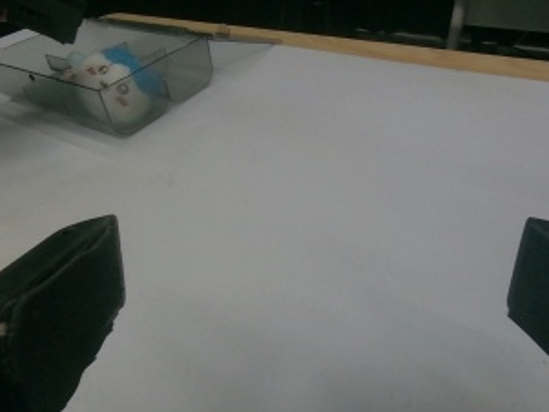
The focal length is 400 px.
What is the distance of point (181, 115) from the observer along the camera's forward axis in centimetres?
34.1

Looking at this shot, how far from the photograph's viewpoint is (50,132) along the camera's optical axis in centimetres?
33.7

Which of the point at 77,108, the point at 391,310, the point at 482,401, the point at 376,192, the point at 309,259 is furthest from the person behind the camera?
the point at 77,108

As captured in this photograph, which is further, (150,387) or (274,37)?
(274,37)

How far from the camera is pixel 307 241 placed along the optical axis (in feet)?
0.718

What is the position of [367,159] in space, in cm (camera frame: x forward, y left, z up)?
(27.1, -6.4, 3.2)

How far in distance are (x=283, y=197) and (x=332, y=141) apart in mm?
71

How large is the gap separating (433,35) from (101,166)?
7.269ft

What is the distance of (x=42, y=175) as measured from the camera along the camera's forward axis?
0.289 meters

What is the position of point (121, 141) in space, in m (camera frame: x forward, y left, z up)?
(0.317, 0.122, 0.052)

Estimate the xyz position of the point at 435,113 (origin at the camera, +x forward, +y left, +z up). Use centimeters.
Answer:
(30.9, -12.5, 7.2)

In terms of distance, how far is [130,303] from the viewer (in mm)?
196

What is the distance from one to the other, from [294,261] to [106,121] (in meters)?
0.198

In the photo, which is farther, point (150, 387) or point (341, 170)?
point (341, 170)

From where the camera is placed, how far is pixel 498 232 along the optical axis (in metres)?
0.213

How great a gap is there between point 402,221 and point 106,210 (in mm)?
182

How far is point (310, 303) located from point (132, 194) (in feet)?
0.476

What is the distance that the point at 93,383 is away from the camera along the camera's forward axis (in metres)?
0.167

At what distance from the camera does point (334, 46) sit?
48.3 cm

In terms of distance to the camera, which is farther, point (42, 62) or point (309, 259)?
point (42, 62)

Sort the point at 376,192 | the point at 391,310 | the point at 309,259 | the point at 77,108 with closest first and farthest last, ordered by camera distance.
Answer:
the point at 391,310 < the point at 309,259 < the point at 376,192 < the point at 77,108

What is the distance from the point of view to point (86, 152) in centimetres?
30.9

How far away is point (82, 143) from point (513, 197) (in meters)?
0.311
